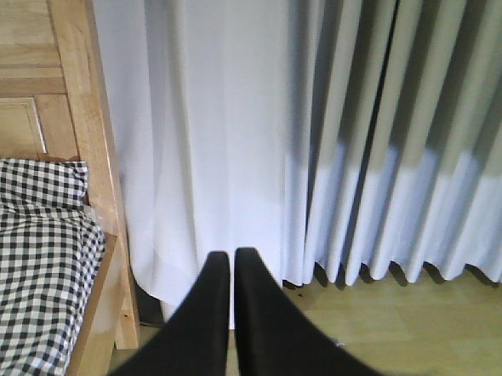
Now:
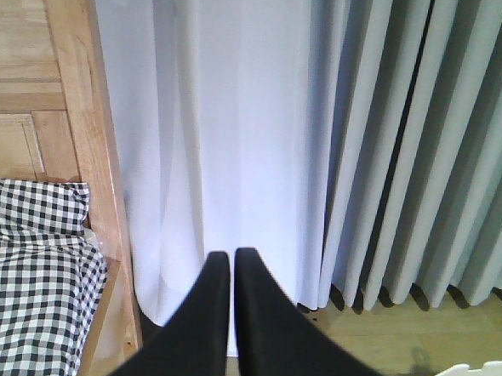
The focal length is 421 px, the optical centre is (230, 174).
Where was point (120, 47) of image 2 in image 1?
[114, 37]
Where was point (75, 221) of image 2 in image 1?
[75, 197]
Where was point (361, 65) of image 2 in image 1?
[336, 53]
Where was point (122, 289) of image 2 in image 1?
[119, 262]
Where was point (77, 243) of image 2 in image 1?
[78, 216]
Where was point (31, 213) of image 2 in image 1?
[35, 189]
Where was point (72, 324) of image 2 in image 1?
[75, 283]
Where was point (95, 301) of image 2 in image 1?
[95, 268]
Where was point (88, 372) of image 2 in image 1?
[89, 328]
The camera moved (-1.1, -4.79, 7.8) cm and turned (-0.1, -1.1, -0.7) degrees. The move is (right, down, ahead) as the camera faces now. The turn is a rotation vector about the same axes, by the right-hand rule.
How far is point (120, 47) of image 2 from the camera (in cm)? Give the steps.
In image 1: (114, 37)
Lens distortion: small
Without the rotation = (114, 37) rotated by (0.1, 1.1, 0.7) degrees = (124, 36)
Shift in y = 36 - 47 = -11 px
Pixels from centre = 36 - 174 = -138 px
Depth = (focal length * move down - pixels from centre * move ahead) / shift = (421 * (-4.79) - (-138) * 7.8) / (-11) = (-2016.59 - (-1076.4)) / (-11) = -940.19 / (-11) = 85.5 cm
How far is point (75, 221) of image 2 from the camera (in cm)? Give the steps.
In image 1: (75, 197)
Lens distortion: small
Without the rotation = (75, 197) rotated by (0.1, 1.1, 0.7) degrees = (84, 194)
Shift in y = 194 - 221 = -27 px
Pixels from centre = 194 - 174 = 20 px
Depth = (focal length * move down - pixels from centre * move ahead) / shift = (421 * (-4.79) - 20 * 7.8) / (-27) = (-2016.59 - 156) / (-27) = -2172.59 / (-27) = 80.5 cm
